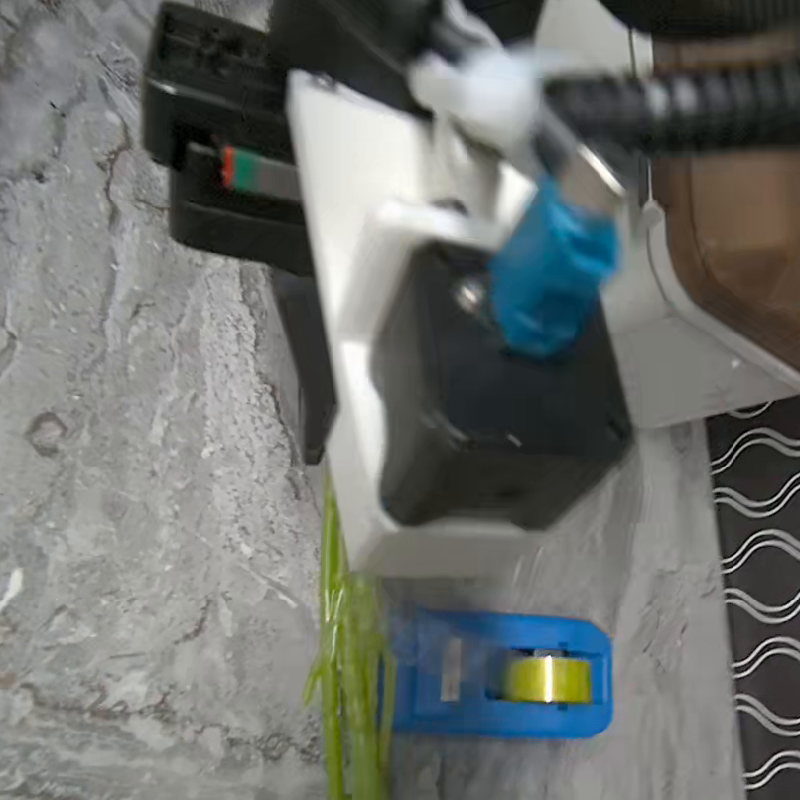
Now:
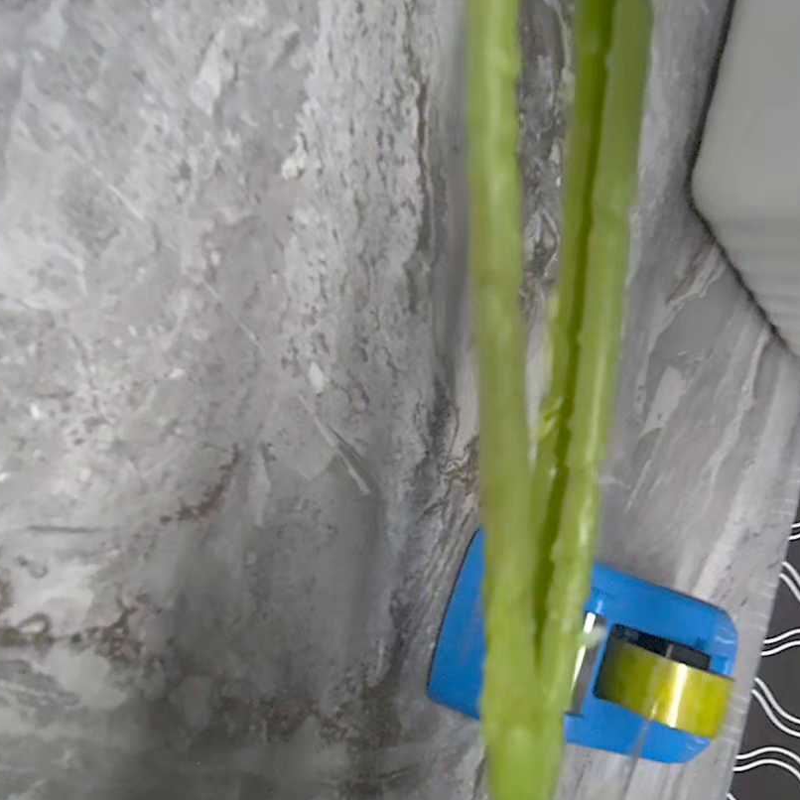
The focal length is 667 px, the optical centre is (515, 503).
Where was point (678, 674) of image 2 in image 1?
[545, 663]
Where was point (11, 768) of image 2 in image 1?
[120, 784]
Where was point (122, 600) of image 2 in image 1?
[161, 688]
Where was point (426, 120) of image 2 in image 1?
[278, 400]
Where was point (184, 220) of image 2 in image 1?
[157, 495]
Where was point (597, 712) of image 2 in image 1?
[497, 709]
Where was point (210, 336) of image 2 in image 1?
[181, 545]
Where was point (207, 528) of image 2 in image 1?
[200, 643]
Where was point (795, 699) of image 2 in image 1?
[786, 700]
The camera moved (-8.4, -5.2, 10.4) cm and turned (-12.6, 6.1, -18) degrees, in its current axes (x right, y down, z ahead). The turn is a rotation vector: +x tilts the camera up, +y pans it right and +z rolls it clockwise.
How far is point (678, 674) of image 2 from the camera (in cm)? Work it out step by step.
In image 1: (545, 663)
Lens distortion: small, but non-square pixels can throw off triangulation
Depth ≈ 20.7 cm
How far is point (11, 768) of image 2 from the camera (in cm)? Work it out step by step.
In image 1: (120, 784)
Lens distortion: small, but non-square pixels can throw off triangulation
Depth ≈ 11.6 cm
